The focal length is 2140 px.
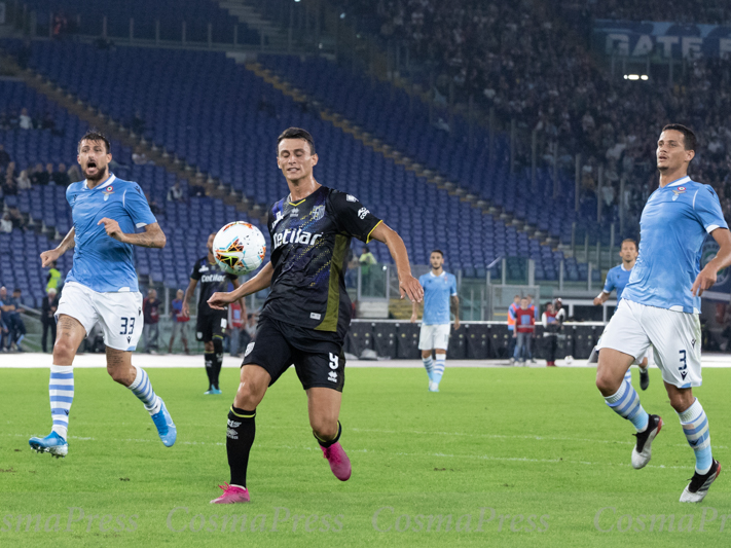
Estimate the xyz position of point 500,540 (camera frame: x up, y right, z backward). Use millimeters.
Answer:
(-1415, 716, -11399)

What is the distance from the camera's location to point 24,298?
60.3 metres

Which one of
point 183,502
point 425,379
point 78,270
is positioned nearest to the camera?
point 183,502

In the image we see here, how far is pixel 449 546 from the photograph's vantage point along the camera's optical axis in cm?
1111

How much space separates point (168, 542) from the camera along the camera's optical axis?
36.2 ft

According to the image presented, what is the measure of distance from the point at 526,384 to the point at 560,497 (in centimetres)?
2673

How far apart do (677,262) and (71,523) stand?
4880 mm

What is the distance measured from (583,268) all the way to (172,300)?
16.1 meters

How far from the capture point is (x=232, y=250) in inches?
696

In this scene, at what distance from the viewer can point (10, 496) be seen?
13874 millimetres

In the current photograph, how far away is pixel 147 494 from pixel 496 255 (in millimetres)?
59811

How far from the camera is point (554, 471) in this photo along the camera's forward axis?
1694cm

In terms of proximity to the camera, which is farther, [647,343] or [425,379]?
[425,379]

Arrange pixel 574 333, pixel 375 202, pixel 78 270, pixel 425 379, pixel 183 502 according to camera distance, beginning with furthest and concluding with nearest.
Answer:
pixel 375 202
pixel 574 333
pixel 425 379
pixel 78 270
pixel 183 502

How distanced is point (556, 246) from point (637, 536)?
6517cm

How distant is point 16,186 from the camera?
68682mm

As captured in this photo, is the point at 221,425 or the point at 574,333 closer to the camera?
the point at 221,425

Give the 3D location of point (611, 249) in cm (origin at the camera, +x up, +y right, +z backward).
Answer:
(85, 844, -7369)

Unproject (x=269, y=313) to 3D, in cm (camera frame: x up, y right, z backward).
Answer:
(-25, -61, -1364)

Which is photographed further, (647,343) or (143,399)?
(143,399)

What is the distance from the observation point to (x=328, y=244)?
1374 cm

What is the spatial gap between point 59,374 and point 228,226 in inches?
94.0

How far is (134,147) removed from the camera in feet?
259
